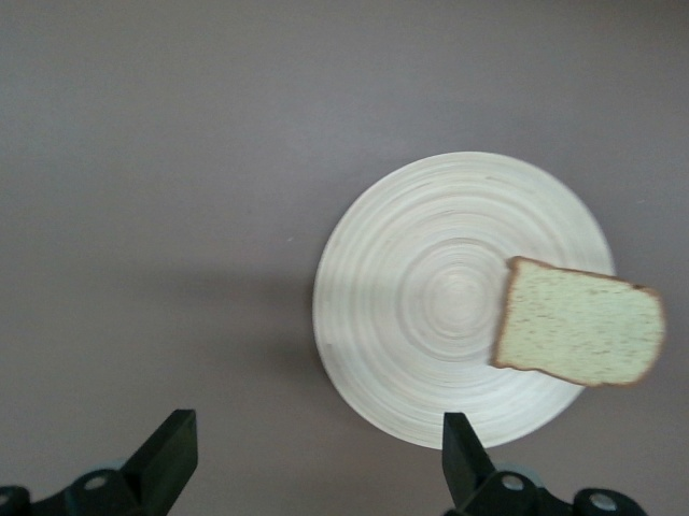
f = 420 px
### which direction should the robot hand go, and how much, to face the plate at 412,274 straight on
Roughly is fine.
0.08 metres right, 0.03 metres up

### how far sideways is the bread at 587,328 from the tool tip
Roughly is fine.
0.24 metres right

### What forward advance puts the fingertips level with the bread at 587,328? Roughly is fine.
0.23 metres

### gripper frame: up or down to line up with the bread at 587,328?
down

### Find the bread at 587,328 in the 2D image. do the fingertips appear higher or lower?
lower

